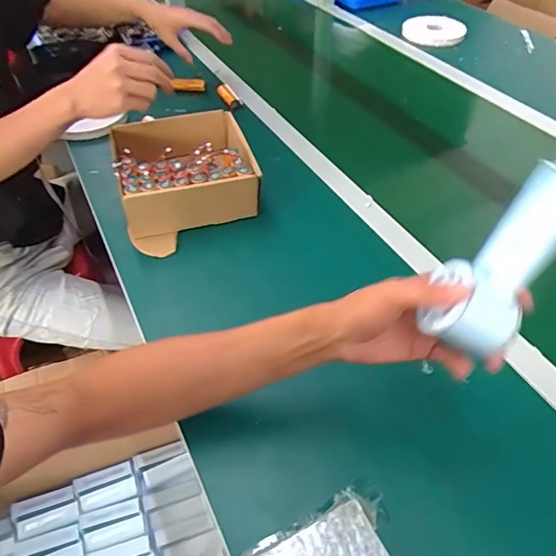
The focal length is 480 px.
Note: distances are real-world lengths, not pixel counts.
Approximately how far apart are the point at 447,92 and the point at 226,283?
1.496 m

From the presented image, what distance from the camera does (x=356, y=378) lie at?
521 mm

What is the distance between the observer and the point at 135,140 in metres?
0.761

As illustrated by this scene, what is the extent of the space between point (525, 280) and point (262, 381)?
0.237m

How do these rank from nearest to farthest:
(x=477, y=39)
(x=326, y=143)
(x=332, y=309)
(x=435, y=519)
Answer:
(x=332, y=309)
(x=435, y=519)
(x=477, y=39)
(x=326, y=143)

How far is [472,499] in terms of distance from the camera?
49.6 centimetres

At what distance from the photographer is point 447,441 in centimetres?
51.3

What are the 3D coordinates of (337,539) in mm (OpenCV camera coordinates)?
(50, 220, 402)

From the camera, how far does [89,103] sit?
0.632 metres

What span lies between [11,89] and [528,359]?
98.9 centimetres

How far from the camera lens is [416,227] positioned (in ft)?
2.796

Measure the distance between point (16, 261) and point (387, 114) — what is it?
145.9 centimetres

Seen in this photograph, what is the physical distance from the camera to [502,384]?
504 mm

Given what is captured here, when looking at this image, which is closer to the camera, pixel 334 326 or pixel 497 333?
pixel 497 333

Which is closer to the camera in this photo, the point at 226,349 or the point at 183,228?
the point at 226,349

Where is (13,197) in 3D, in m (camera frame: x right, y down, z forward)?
(-0.481, -0.147, 0.868)

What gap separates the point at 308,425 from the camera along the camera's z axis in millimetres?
518

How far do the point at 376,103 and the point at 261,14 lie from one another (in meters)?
0.948

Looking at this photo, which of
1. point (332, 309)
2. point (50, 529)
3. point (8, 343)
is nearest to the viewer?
point (332, 309)

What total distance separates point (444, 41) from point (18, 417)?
4.079 ft

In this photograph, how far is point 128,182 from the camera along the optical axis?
639 millimetres

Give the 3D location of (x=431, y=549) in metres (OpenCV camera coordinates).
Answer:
(0.158, 0.280, 0.491)

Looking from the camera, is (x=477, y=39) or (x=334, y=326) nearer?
(x=334, y=326)
